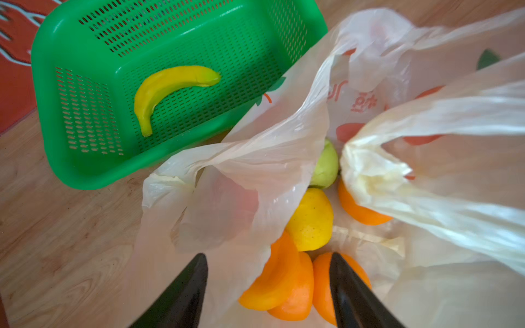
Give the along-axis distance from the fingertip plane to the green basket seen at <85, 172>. roughly 14.3 centimetres
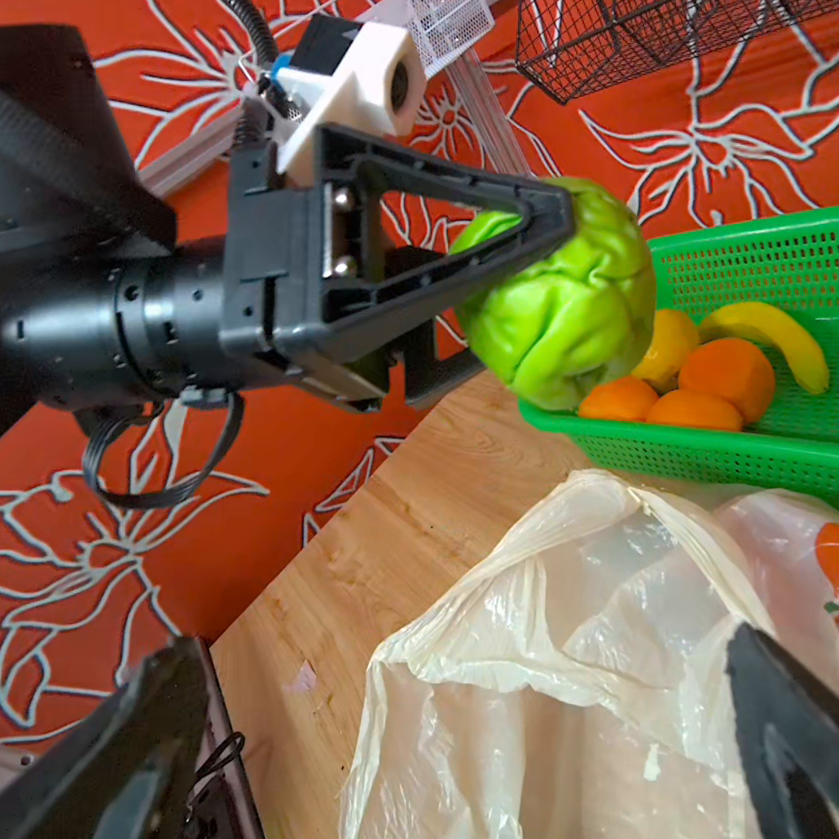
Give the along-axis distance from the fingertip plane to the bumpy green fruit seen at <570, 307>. roughly 9.1 centimetres
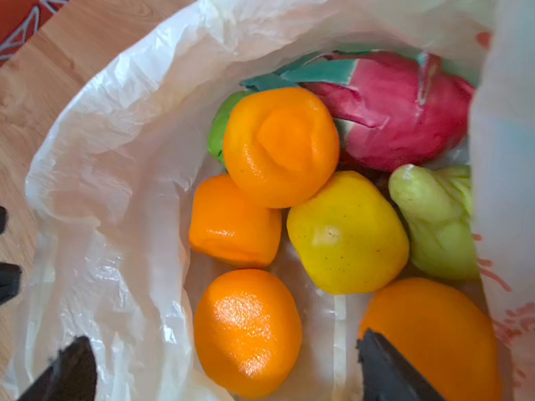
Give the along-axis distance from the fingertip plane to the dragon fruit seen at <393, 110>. roughly 15.1 centimetres
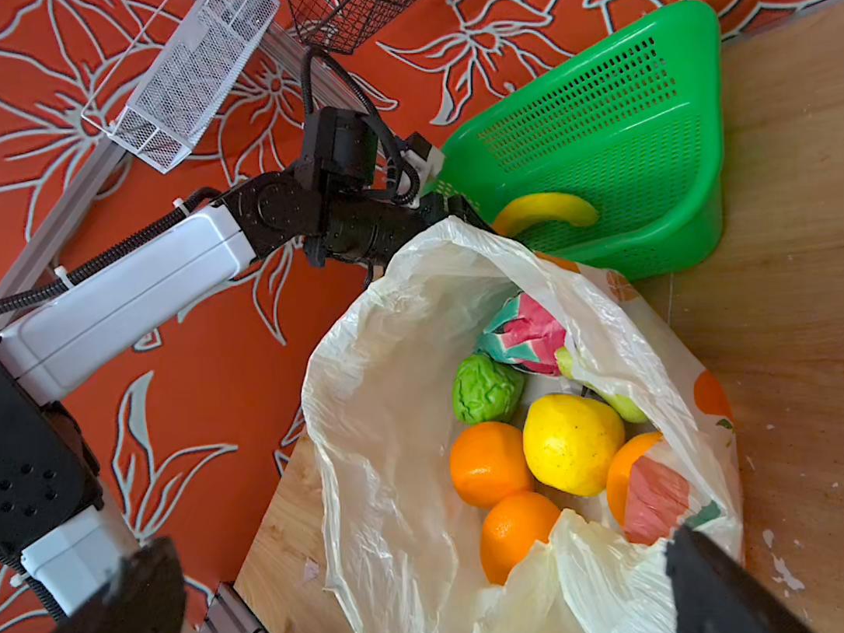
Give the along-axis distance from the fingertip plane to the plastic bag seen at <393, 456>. roughly 26.4 centimetres
